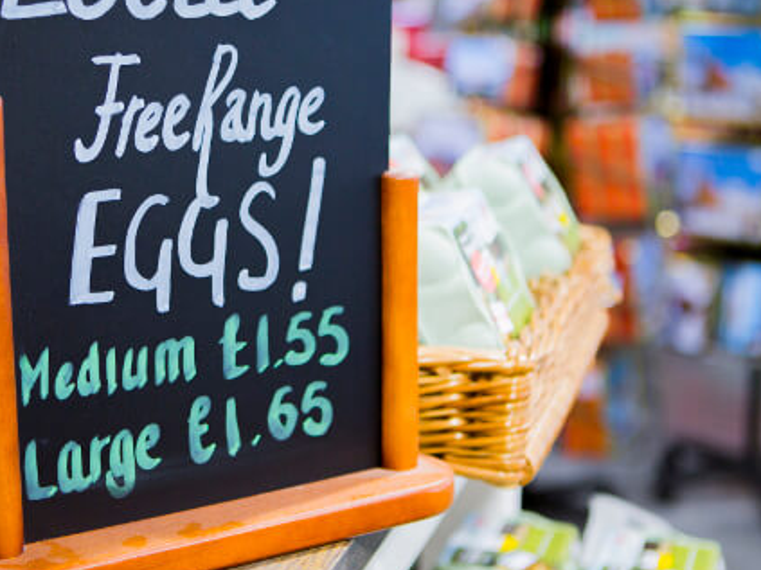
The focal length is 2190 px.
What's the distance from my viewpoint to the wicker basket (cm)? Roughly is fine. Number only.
123

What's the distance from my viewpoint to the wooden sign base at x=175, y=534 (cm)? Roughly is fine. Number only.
109

